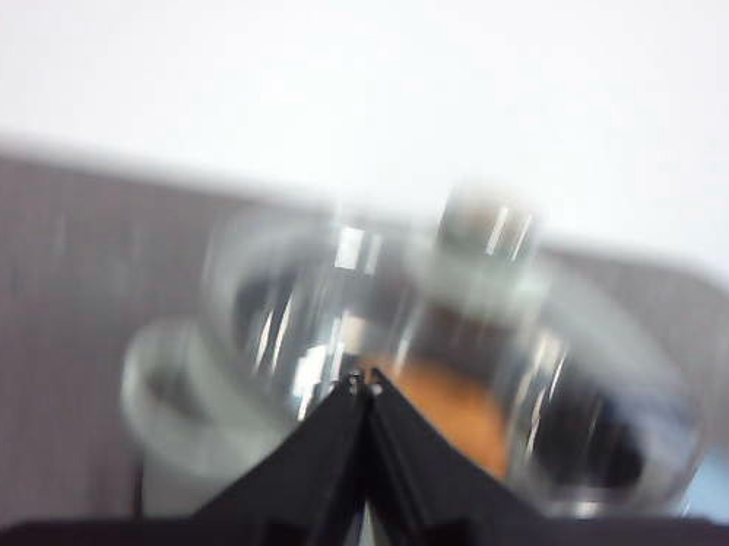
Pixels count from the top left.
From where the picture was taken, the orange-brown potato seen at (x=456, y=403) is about 36.8 centimeters away.
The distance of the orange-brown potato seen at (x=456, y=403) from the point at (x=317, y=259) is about 11.1 centimeters.
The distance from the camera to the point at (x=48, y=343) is 43.0 centimeters.
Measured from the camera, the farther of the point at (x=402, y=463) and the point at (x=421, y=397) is the point at (x=421, y=397).
